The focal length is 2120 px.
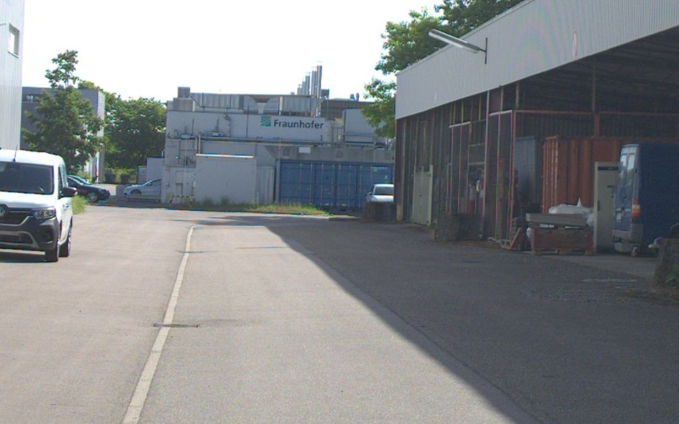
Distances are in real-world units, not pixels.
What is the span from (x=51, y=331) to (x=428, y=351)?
375cm

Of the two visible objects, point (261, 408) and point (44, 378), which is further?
point (44, 378)

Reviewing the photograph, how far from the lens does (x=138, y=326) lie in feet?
72.5

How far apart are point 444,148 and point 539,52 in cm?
2411

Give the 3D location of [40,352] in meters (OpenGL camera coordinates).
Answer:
(-2.52, -1.18, -17.87)

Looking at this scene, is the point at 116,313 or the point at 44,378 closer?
the point at 44,378

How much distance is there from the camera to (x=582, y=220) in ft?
146

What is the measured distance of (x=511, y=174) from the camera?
2152 inches

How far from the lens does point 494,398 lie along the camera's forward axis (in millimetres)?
14946

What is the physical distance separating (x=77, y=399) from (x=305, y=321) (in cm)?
910

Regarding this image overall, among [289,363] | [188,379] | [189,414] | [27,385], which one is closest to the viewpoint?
[189,414]

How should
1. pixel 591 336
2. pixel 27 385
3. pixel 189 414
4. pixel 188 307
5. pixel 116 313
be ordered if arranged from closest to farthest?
pixel 189 414 → pixel 27 385 → pixel 591 336 → pixel 116 313 → pixel 188 307

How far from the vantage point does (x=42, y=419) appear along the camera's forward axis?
12915 mm

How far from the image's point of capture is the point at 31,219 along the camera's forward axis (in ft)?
112

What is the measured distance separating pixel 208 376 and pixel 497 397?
2584 millimetres

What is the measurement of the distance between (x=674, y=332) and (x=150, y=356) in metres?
6.16

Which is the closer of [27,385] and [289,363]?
[27,385]

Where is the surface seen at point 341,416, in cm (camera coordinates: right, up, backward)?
(1, -131, -1364)

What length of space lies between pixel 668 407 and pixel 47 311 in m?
10.2

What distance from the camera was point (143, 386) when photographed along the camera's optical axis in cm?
1551

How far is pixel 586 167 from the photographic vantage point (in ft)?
159

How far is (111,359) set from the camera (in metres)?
17.8

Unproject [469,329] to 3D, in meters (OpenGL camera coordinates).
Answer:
(1.33, -1.20, -21.78)
